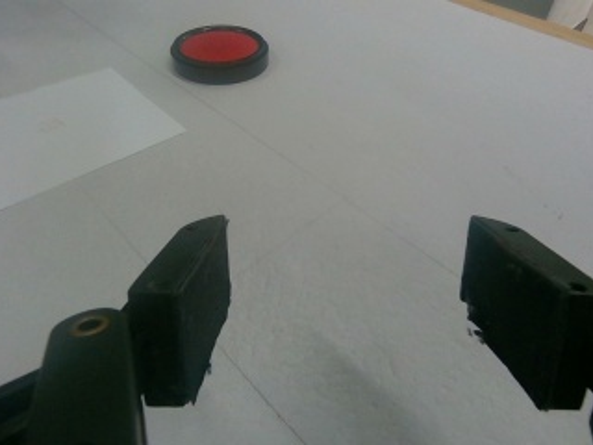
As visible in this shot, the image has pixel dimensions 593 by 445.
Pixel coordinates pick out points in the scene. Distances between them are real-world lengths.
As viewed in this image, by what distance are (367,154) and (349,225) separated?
0.186ft

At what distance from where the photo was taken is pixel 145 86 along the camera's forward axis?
27.3 centimetres

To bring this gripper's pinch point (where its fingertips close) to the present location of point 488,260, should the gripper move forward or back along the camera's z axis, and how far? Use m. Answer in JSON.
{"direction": "back", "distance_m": 0.023}

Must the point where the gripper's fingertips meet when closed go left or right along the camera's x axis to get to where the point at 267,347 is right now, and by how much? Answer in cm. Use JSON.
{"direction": "left", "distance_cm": 2.3}

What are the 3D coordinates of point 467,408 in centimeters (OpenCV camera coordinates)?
(5.7, 6.2, 13.2)

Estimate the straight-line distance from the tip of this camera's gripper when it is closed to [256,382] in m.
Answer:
0.06

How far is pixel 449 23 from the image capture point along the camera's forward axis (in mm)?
363

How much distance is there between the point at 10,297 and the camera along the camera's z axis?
0.16m

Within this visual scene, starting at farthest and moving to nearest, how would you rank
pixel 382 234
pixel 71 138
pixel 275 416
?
pixel 71 138
pixel 382 234
pixel 275 416

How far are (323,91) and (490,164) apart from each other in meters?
0.12

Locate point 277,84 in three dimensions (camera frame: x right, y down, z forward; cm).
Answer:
(-1.3, -9.6, 27.9)

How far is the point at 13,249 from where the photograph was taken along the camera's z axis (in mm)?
177

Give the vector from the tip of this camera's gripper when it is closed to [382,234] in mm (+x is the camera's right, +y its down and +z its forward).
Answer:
(27, -3, 73)

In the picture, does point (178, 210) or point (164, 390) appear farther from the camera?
point (178, 210)

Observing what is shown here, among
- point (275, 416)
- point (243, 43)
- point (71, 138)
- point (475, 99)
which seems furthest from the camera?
point (243, 43)

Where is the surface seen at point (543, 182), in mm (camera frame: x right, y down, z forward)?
(134, -22, 212)

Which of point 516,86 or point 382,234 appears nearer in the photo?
point 382,234

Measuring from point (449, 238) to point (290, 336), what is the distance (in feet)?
0.29

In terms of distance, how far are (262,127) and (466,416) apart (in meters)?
0.18

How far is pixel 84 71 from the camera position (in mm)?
285

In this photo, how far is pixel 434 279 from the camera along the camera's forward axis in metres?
0.17

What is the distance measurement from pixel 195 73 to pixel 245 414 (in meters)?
0.22

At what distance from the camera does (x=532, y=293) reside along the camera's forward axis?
0.07m

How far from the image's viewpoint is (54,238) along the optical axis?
18.2cm

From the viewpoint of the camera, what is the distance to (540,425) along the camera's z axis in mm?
128

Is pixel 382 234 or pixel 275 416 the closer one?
pixel 275 416

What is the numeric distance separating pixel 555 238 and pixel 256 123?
17.2cm
